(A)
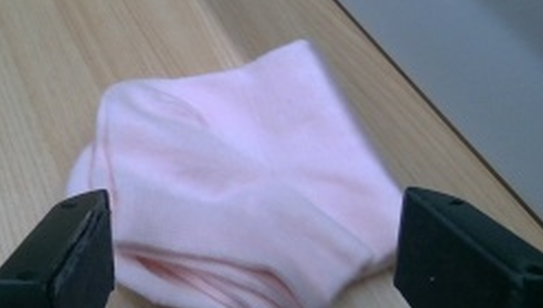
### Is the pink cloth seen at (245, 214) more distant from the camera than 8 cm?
yes

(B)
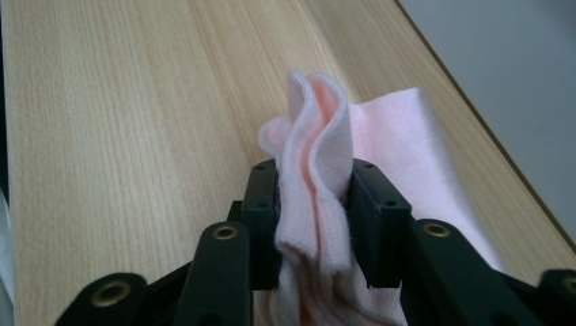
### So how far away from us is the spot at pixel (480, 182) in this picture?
12.6 cm

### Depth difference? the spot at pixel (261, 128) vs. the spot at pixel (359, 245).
4.4 cm

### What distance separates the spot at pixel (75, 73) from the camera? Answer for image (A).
18.8 cm

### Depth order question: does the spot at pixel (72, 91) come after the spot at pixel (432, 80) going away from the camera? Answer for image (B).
no

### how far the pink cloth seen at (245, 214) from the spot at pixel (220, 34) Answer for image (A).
9.6 cm

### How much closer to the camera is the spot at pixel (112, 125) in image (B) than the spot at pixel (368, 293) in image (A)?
3.1 cm

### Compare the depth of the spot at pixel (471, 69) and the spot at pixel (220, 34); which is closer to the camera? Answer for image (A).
the spot at pixel (471, 69)

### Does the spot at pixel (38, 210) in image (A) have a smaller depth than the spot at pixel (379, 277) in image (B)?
no

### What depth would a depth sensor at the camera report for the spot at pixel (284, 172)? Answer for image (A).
15.7 cm

